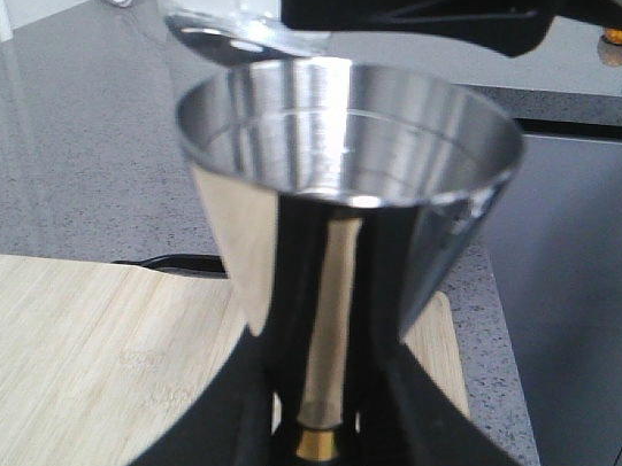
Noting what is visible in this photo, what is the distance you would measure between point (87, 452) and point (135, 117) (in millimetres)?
410

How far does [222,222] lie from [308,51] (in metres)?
0.065

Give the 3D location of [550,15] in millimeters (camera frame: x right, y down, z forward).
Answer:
(59, -54, 138)

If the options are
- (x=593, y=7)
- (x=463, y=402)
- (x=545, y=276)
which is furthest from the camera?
(x=545, y=276)

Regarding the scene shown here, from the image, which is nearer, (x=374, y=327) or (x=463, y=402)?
(x=374, y=327)

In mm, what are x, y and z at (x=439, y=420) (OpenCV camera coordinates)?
(17, 25, 76)

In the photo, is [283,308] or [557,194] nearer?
[283,308]

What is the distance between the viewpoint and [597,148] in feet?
2.395

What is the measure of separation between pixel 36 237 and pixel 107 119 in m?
0.212

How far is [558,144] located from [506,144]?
71.0cm

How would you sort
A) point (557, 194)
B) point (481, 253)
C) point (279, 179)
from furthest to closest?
point (557, 194)
point (481, 253)
point (279, 179)

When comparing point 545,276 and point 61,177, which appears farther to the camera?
point 545,276

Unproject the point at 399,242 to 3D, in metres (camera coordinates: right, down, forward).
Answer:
(0.010, 0.001, 0.066)

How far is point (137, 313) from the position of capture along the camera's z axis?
30.0 centimetres

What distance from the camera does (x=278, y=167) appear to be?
11.2cm

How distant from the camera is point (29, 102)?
599 millimetres

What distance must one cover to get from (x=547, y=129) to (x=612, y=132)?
80 millimetres

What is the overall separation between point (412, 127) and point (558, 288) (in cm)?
83.6

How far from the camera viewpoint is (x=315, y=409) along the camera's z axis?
0.281 feet

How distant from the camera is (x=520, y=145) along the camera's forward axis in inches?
3.52

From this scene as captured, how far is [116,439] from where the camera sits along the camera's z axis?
238mm

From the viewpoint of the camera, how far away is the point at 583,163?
0.744m

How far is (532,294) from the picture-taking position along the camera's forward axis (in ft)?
2.874
